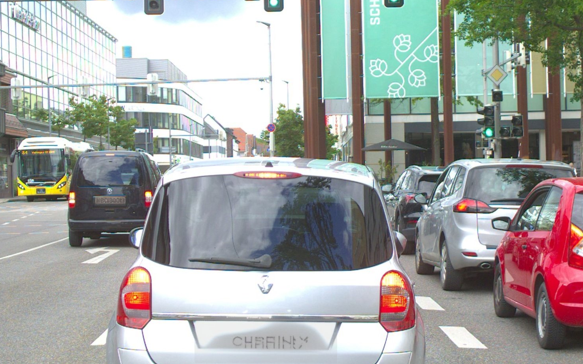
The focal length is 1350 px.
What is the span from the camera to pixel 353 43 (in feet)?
213

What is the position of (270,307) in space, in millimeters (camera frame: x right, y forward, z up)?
(-106, 6843, -631)

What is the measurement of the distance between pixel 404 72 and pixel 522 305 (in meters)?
52.1

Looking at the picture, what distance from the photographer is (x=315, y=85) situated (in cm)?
7867

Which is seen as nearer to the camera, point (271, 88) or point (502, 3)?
point (502, 3)

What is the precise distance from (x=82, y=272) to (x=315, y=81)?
60.0 metres

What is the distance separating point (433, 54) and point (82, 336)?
2124 inches

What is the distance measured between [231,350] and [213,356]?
99 mm

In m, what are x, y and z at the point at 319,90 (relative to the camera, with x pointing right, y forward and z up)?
(1.46, 70.56, 4.76)

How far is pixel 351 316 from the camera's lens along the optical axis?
6.70 metres

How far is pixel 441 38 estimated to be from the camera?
64.8 metres

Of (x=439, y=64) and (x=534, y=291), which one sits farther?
(x=439, y=64)

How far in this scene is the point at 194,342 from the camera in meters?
6.63

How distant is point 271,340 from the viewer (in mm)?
6666

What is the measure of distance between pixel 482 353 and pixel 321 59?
2124 inches

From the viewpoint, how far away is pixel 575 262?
11109 mm

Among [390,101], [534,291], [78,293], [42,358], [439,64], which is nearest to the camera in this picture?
[42,358]

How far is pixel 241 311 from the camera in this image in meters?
6.68

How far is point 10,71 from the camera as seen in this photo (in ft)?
245

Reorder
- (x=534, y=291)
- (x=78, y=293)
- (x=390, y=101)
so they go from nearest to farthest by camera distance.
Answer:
(x=534, y=291) → (x=78, y=293) → (x=390, y=101)

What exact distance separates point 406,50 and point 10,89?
23777 mm

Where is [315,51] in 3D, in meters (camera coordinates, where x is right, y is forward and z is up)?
(1.40, 78.69, 7.54)

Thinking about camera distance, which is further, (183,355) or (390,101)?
(390,101)
